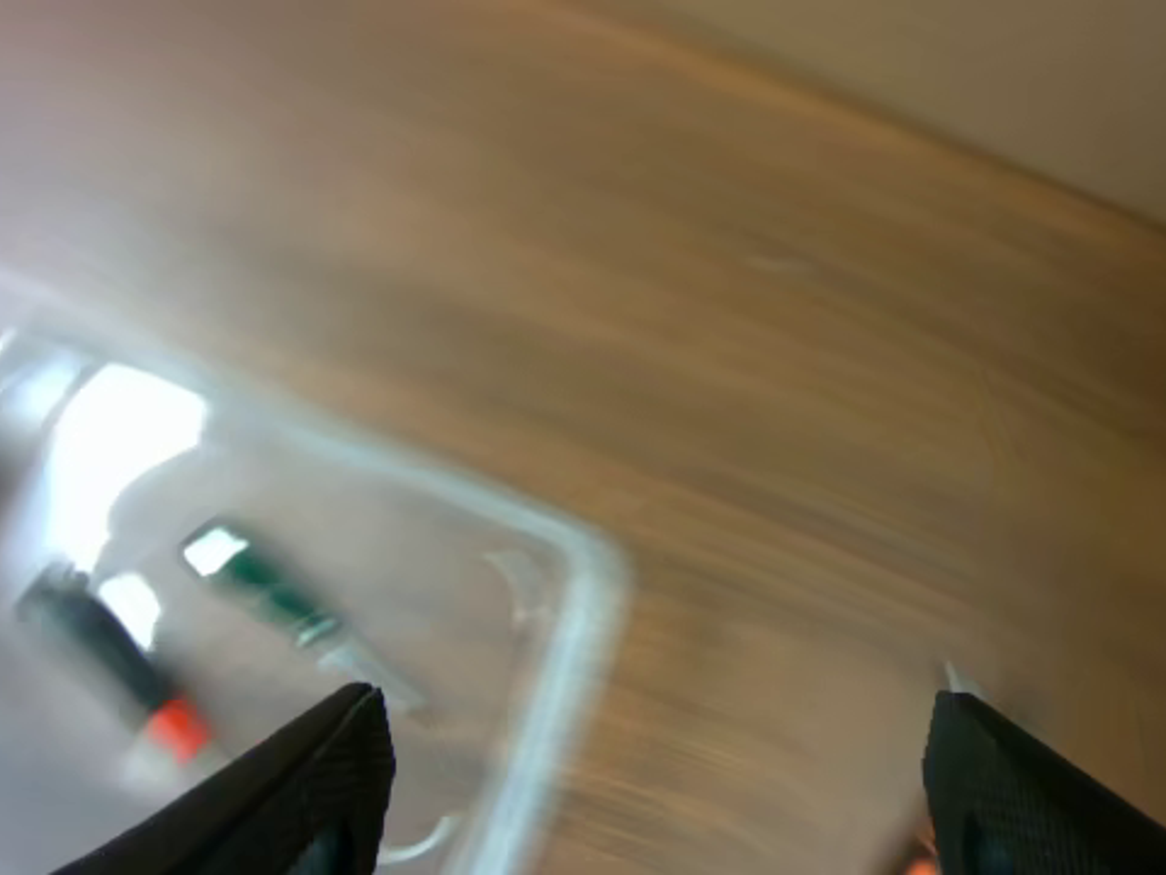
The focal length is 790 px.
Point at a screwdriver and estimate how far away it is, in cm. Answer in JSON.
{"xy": [234, 562], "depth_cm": 35.1}
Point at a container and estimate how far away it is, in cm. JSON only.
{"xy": [76, 448], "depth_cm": 34.8}
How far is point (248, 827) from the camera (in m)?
0.063
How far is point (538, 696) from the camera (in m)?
0.363
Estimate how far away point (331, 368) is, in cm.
37.0
